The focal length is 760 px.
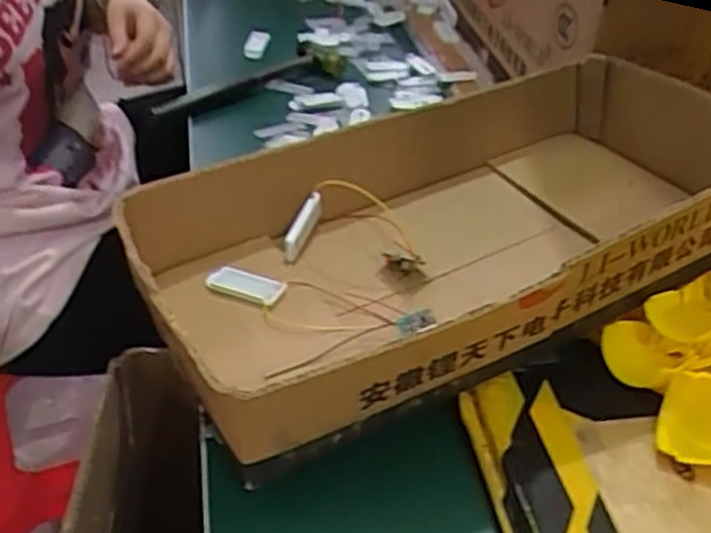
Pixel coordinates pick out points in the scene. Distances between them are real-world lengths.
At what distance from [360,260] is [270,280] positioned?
73mm

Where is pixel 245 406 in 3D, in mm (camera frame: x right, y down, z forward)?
(-52, 67, 365)

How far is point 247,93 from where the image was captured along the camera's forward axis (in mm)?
770

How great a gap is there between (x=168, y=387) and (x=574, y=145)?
0.44 metres

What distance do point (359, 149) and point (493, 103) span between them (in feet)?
0.43

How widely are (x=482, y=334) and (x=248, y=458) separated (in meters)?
0.14

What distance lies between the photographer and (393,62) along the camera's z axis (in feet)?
2.88

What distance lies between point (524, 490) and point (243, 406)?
166 mm

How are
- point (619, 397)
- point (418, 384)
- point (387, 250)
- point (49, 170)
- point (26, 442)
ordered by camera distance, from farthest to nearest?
point (26, 442) > point (49, 170) > point (387, 250) > point (619, 397) > point (418, 384)

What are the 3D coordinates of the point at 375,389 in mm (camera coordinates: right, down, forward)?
(10, 65, 401)

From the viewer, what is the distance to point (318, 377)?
1.216 feet

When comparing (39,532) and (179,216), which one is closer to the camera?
(179,216)

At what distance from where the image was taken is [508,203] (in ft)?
1.89

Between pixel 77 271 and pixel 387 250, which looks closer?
pixel 387 250

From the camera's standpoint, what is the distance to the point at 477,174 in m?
0.64

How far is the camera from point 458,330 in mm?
402

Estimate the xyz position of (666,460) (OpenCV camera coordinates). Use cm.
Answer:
(18.2, 11.4, 44.5)

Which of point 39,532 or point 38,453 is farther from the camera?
point 38,453

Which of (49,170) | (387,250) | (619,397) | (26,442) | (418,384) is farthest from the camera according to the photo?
(26,442)

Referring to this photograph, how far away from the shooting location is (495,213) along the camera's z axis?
56.2 centimetres

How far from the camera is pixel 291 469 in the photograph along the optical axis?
41.2 centimetres

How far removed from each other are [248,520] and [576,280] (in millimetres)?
227

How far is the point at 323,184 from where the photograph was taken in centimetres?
56.6
